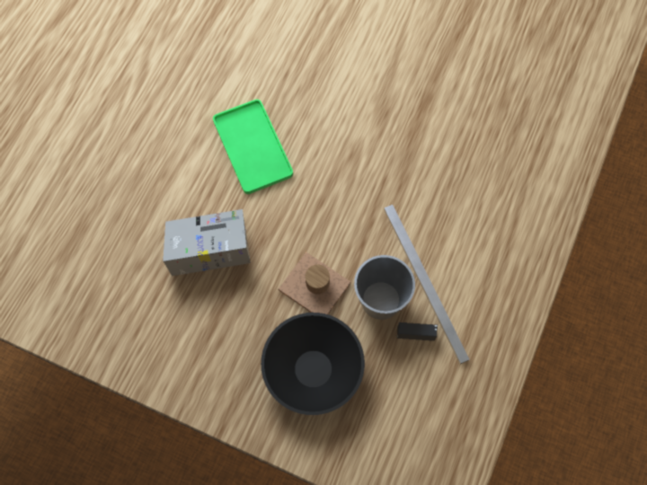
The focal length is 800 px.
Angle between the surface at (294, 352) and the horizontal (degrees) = 43
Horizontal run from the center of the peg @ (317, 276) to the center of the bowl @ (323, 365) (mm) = 124
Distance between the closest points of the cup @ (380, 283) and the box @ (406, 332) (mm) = 12
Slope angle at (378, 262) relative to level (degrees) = 80
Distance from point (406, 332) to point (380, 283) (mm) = 89
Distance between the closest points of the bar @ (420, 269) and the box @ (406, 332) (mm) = 10
